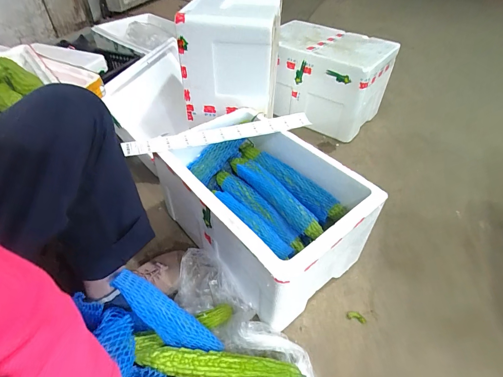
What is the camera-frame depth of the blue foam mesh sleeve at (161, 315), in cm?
55.0
